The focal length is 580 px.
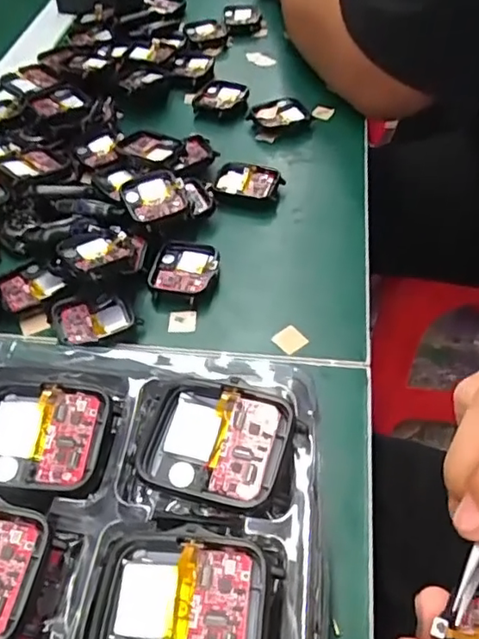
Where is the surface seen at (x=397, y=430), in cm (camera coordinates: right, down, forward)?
(31.2, 22.0, 113.4)

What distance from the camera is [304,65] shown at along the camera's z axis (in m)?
0.521

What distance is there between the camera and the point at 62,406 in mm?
188

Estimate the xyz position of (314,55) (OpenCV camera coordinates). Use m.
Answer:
(0.063, -0.221, 0.499)

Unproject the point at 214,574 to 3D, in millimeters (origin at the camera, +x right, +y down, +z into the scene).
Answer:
(-6, 67, 148)

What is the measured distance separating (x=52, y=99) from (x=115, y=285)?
0.201 metres

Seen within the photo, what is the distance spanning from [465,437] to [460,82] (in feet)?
1.114

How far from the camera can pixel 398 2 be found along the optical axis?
0.396 m

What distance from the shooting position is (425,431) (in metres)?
1.137

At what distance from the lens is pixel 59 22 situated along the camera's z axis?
24.06 inches

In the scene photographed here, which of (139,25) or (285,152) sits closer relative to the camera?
(285,152)

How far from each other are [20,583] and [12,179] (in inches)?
12.12

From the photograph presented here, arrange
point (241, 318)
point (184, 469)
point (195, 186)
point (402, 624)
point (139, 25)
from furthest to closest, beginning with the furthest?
point (139, 25)
point (402, 624)
point (195, 186)
point (241, 318)
point (184, 469)

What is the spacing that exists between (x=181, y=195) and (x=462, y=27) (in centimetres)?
22.5

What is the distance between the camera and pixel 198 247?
358 millimetres

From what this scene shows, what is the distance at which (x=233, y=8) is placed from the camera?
60.3cm

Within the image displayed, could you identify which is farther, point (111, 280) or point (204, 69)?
point (204, 69)

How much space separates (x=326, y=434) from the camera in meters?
0.273

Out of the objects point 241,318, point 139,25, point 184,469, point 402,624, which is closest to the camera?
point 184,469

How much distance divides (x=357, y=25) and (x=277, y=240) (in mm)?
172

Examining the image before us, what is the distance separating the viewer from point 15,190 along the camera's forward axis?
1.280 feet

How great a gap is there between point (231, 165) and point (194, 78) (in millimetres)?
139

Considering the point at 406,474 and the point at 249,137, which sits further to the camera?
the point at 406,474
